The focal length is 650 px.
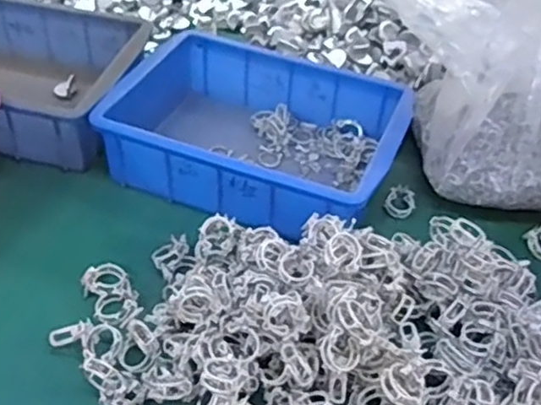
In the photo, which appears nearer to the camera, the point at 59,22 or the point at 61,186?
the point at 61,186

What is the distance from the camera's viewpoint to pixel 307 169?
0.604 m

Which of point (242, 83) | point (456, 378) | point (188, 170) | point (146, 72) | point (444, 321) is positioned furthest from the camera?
point (242, 83)

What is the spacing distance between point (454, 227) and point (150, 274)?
231mm

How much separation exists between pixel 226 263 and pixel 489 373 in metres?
0.195

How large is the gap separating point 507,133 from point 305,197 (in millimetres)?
199

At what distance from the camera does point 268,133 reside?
0.632 meters

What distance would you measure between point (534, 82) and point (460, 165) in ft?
0.295

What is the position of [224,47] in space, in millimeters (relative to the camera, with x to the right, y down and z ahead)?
(-45, -153, 643)

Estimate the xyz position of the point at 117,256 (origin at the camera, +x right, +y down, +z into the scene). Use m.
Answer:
(-0.122, 0.043, 0.518)

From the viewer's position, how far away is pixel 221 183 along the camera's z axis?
0.532 meters

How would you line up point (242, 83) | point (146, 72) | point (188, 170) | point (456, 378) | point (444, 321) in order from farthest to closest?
point (242, 83) → point (146, 72) → point (188, 170) → point (444, 321) → point (456, 378)

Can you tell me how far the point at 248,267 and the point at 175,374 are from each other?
0.090 m

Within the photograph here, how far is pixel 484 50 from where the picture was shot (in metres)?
0.554

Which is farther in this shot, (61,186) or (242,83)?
(242,83)

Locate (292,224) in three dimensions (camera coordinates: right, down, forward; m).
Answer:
(0.017, 0.017, 0.512)

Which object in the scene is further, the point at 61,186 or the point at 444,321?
the point at 61,186

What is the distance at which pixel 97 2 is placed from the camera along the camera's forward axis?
0.783 m

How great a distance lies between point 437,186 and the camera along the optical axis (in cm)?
56.4

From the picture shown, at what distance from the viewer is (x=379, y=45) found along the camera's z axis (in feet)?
2.301

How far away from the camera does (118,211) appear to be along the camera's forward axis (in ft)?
1.831

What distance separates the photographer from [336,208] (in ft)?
1.625

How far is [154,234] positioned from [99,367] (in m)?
0.136
